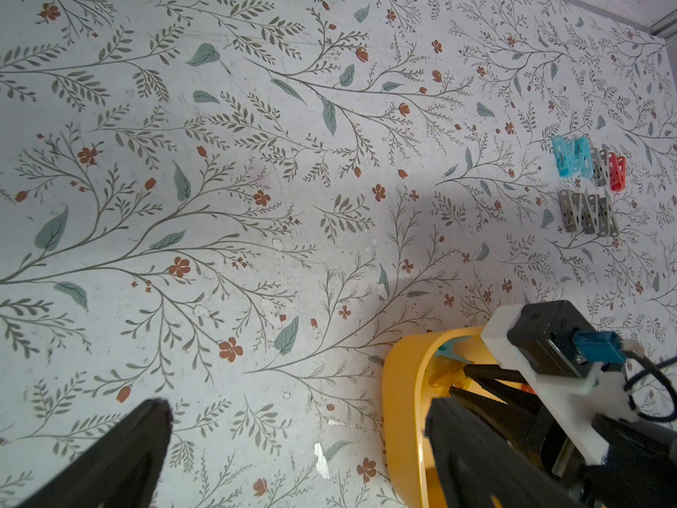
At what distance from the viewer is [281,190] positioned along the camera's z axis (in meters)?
0.268

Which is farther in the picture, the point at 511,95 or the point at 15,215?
the point at 511,95

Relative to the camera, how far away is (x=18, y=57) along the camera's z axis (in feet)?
0.633

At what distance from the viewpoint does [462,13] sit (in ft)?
1.318

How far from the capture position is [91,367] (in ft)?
0.635

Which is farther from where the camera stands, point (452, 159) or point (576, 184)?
point (576, 184)

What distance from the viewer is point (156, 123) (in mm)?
229

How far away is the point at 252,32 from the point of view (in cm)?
27.4

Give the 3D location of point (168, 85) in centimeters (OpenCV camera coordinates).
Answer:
(-14.9, -13.8, 23.7)

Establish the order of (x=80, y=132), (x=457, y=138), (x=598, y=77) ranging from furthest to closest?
1. (x=598, y=77)
2. (x=457, y=138)
3. (x=80, y=132)

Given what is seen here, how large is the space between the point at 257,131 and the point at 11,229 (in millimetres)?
198

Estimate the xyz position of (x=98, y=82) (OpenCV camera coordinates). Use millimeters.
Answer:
(-195, -131, 214)

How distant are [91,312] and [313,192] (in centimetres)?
20.3

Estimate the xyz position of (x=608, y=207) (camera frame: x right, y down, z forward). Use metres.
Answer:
(0.398, -0.066, 0.472)

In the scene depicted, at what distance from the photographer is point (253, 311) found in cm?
24.6

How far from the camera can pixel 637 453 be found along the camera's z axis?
0.183 meters

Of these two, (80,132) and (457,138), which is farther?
(457,138)

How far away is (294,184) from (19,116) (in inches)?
8.41

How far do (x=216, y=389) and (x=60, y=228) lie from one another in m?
0.164

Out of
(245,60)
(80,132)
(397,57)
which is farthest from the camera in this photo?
(397,57)

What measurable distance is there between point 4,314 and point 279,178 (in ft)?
0.730

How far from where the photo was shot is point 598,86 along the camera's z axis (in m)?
0.509

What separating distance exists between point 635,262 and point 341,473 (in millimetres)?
529
